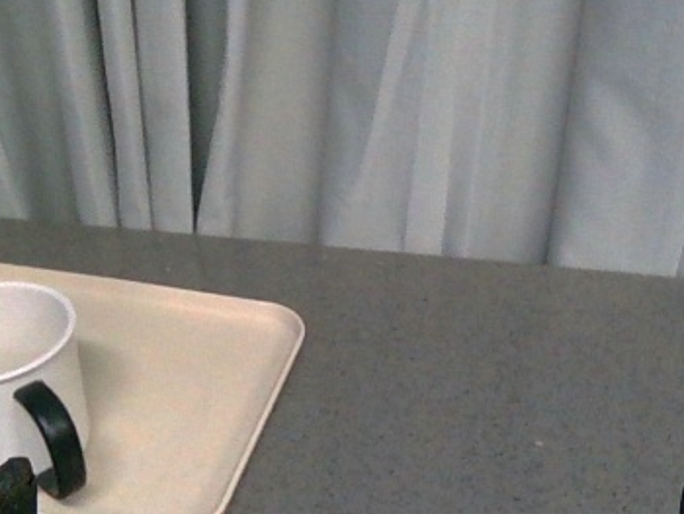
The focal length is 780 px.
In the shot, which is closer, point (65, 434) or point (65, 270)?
point (65, 434)

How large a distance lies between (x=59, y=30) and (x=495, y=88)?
0.340 metres

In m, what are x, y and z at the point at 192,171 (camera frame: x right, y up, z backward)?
(-0.131, 0.075, -0.683)

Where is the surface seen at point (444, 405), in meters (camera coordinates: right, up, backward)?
(0.064, -0.094, -0.491)

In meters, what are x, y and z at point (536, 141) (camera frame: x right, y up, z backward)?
(0.151, 0.089, -0.626)

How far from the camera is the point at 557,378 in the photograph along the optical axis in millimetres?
520

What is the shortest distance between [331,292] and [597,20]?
270 mm

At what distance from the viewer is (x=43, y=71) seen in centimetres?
65.7

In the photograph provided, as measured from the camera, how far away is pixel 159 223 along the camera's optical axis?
704 mm

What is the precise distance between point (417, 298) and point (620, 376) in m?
0.162

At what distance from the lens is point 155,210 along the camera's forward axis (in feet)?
2.288

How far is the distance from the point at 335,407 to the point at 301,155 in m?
0.246

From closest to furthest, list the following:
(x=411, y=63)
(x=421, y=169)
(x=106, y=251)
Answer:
(x=411, y=63)
(x=421, y=169)
(x=106, y=251)

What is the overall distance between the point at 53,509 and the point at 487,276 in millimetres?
389

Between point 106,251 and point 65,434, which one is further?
point 106,251

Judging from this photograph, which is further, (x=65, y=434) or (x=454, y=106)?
(x=454, y=106)

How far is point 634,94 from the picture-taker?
0.555m

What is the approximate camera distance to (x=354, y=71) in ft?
1.894

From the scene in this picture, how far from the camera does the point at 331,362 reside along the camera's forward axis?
20.85 inches

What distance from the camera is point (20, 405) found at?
37.1 centimetres

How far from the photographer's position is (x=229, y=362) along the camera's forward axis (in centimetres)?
52.4

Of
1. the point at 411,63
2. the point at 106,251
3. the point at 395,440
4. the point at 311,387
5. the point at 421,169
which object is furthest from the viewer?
the point at 106,251

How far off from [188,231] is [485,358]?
306 millimetres
